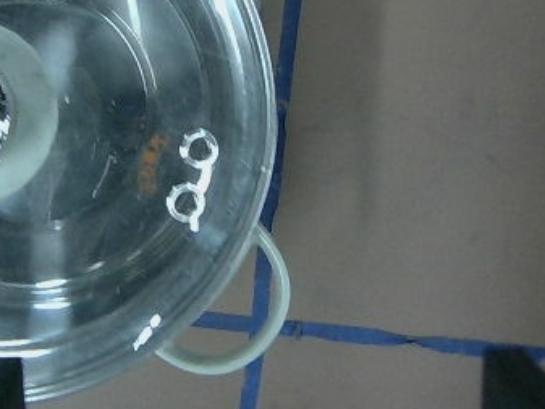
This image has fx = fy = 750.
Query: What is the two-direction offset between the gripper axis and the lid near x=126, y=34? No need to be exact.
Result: Left 0.05m, up 0.07m
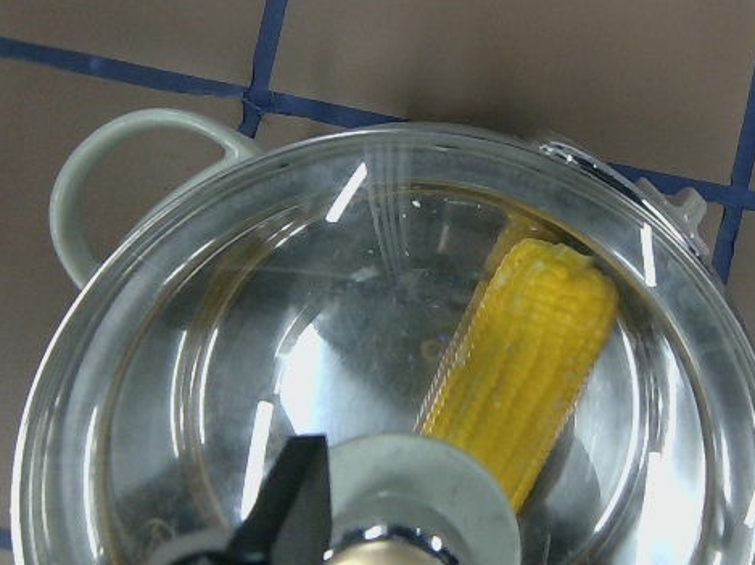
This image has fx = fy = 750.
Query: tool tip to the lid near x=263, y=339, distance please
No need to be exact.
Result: 0.20m
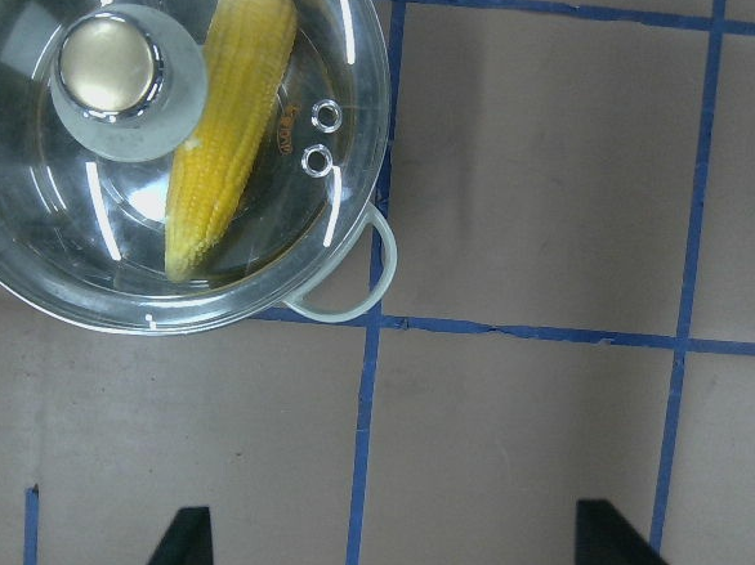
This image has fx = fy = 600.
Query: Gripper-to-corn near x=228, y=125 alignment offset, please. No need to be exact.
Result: Left 0.08m, up 0.14m
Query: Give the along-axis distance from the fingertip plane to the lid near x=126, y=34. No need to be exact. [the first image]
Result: 0.22m
